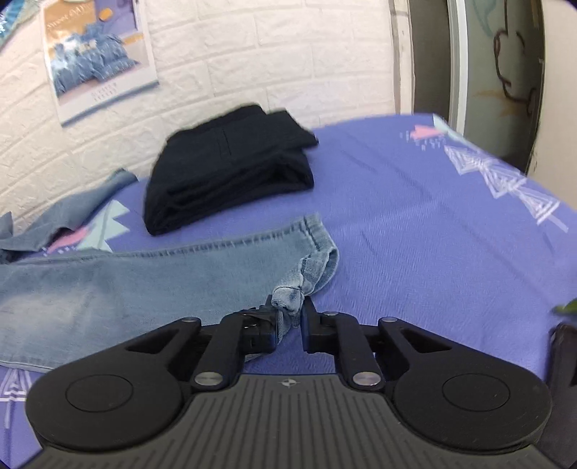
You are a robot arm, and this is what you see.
**Question:** Distance of point (409, 62) relative to point (416, 291)?
a. 337 millimeters
b. 536 millimeters
**Answer:** b

**Question:** I want to know how far point (408, 159) is from the camera.
a. 315 millimeters
b. 501 millimeters
**Answer:** a

**Question:** Please tell me the depth of point (409, 62) as seen from the camera.
a. 667 millimeters
b. 458 millimeters
c. 972 millimeters
**Answer:** b

